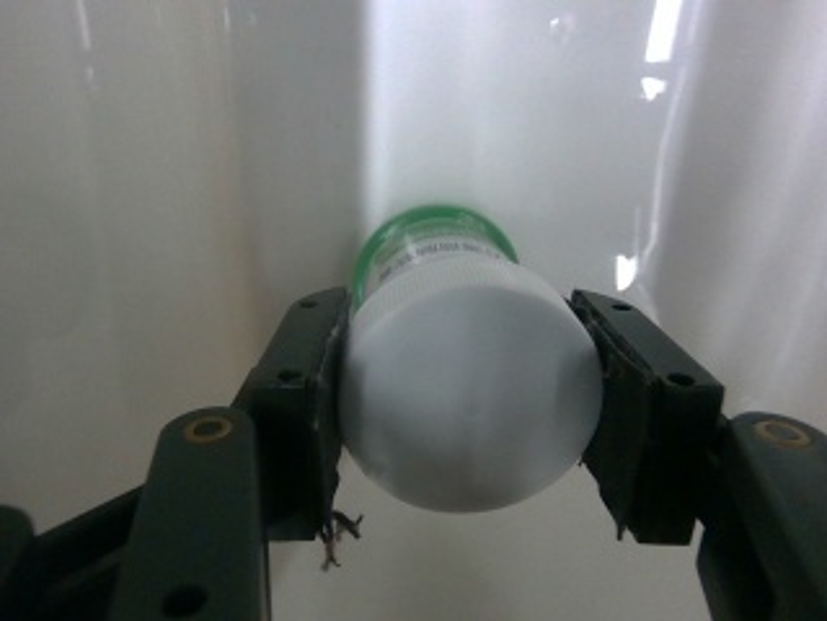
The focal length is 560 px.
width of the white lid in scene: 1.5 inches.
